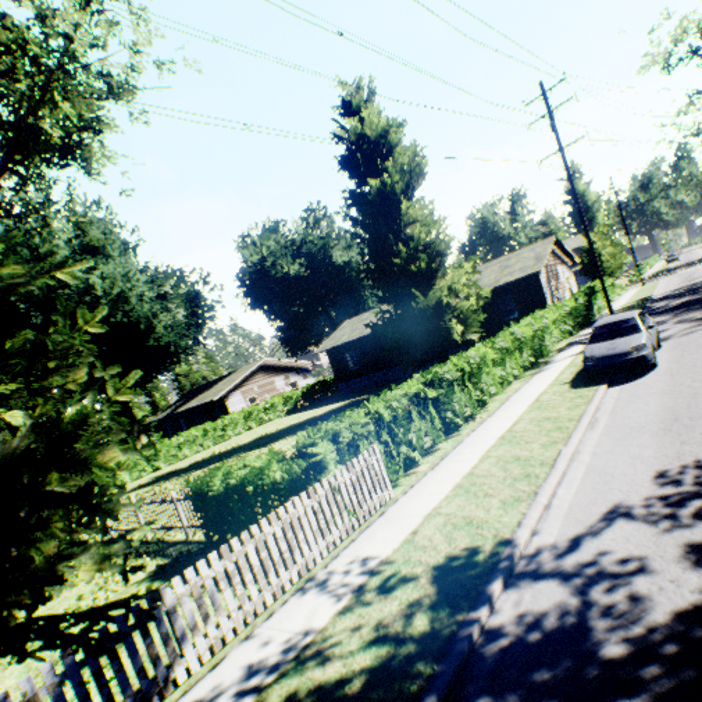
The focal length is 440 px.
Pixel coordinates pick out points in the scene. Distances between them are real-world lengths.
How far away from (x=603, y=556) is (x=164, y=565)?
32.1ft

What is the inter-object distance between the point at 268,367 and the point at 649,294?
34.7 metres

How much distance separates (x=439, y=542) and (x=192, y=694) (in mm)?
3817

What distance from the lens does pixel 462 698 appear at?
395cm

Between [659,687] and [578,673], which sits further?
[578,673]

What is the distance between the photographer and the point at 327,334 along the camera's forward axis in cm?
6649

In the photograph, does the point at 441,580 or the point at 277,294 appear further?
the point at 277,294

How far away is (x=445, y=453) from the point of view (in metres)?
11.4

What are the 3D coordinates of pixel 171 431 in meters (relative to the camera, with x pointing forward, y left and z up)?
(55.02, 21.66, -9.85)

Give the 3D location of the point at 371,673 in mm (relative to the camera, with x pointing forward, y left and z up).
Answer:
(4541, -223, -3420)

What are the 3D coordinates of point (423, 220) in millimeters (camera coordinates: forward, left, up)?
(30015, -4889, 8715)

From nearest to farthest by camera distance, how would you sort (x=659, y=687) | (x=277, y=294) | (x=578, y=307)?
(x=659, y=687) → (x=578, y=307) → (x=277, y=294)

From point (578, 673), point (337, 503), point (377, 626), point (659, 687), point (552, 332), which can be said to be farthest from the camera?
point (552, 332)

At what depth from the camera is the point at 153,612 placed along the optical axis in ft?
18.7

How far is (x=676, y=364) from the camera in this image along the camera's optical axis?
12361 mm

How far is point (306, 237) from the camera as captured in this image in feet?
184

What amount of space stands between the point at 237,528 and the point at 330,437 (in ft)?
9.61

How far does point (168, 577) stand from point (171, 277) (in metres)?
34.0

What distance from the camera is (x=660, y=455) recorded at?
725 centimetres

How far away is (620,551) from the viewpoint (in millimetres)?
5173

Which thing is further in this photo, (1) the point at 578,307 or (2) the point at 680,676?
(1) the point at 578,307

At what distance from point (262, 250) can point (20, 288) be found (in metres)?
49.5

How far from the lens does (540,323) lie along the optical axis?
21712 mm
